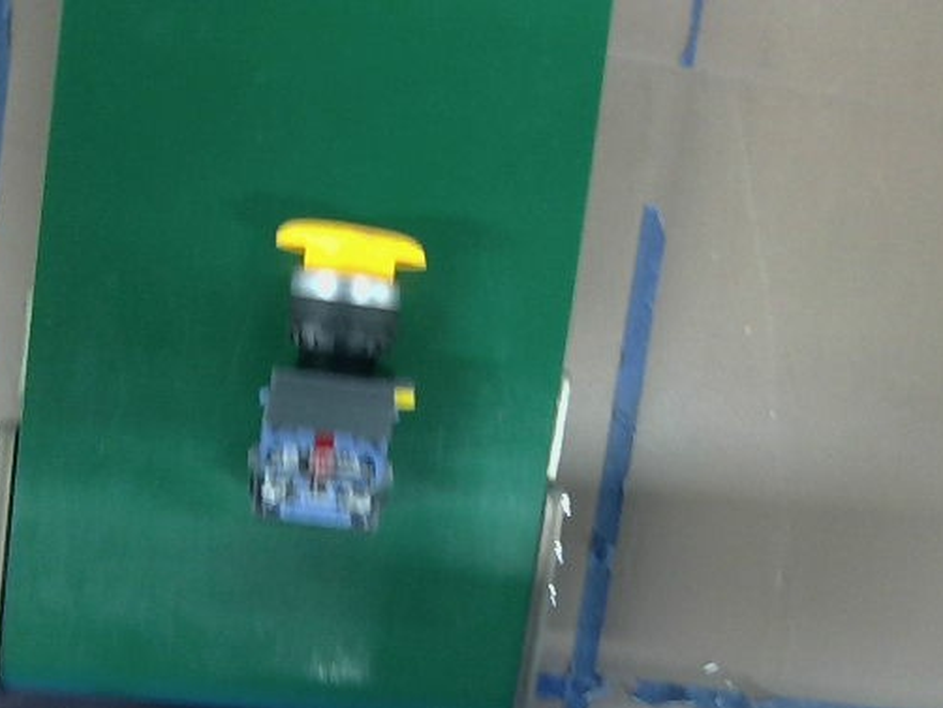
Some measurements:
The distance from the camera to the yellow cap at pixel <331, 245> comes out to 23.0 cm.
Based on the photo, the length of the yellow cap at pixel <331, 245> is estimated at 4.2 cm.
